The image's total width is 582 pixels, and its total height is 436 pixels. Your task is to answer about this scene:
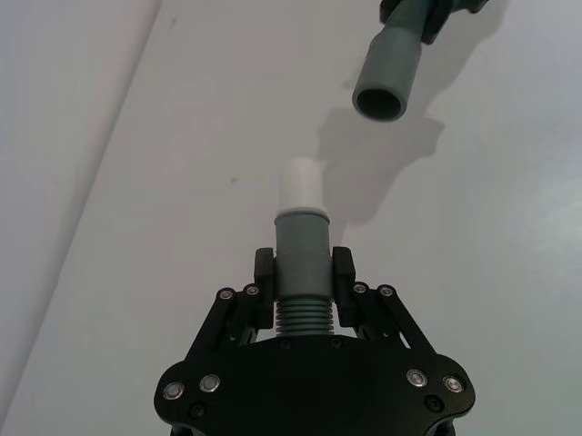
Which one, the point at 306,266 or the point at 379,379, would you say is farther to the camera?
the point at 306,266

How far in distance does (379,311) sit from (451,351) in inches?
4.35

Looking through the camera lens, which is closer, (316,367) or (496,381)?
(316,367)

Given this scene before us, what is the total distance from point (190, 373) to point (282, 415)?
0.093ft

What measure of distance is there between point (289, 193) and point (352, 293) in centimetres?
5.0

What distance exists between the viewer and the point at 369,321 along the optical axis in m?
0.131

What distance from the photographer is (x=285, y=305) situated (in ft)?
0.471

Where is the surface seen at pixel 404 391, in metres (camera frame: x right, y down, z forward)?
(0.030, 0.046, 0.095)

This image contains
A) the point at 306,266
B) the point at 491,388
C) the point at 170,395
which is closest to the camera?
the point at 170,395

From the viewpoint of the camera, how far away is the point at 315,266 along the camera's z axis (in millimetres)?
146

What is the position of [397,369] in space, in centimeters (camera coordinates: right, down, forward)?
(3.1, 4.3, 10.2)

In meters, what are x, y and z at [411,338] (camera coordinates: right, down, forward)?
(0.041, 0.040, 0.121)

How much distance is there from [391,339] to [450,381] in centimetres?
2.5

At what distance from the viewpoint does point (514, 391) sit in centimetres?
19.8

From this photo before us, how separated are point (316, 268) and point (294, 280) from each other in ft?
0.034

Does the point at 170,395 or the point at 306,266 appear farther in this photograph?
the point at 306,266

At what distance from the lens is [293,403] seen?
3.64 inches

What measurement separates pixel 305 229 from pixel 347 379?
6.7 cm

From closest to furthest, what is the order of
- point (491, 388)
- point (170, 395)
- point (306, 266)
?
point (170, 395)
point (306, 266)
point (491, 388)

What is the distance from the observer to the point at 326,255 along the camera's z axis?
0.150 m

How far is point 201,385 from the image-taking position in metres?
0.096

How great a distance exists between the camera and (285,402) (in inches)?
3.65

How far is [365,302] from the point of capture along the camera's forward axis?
13.9 centimetres
